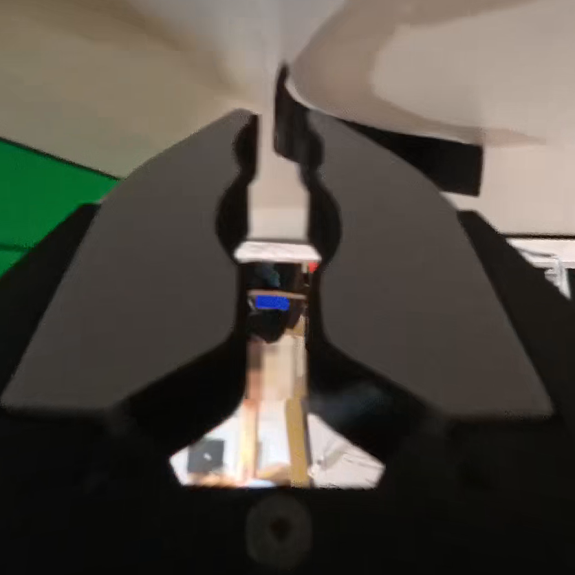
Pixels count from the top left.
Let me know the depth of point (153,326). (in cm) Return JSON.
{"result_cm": 7.8}
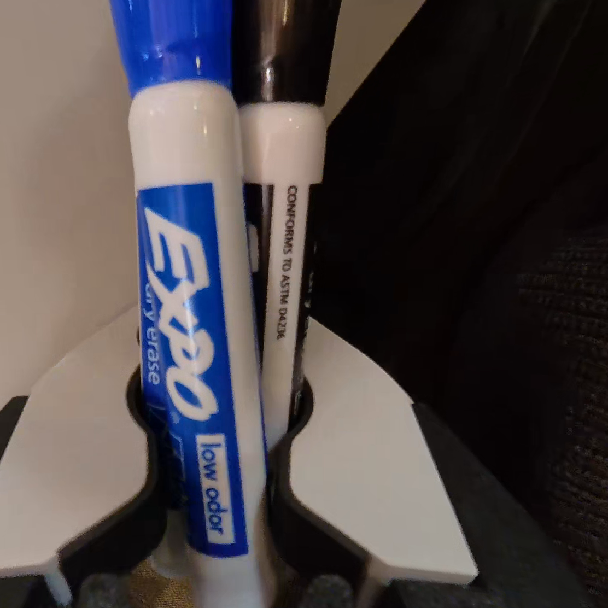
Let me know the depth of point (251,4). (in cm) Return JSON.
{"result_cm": 6.9}
